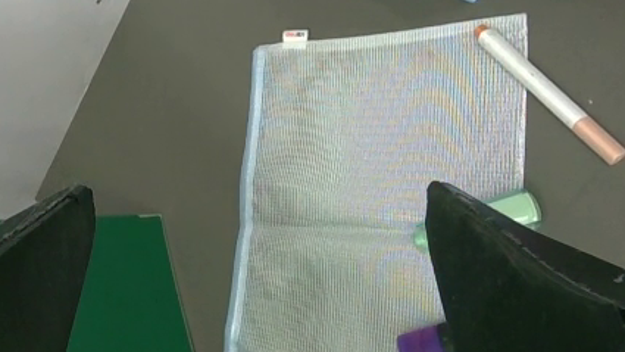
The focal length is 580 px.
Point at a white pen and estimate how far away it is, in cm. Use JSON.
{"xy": [496, 46], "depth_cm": 38.7}
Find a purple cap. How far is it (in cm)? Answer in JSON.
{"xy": [419, 348], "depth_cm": 38.6}
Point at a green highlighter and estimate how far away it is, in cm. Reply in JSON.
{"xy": [518, 205], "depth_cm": 36.1}
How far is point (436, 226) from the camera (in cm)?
13.8
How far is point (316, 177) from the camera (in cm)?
48.1
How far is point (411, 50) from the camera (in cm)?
44.0
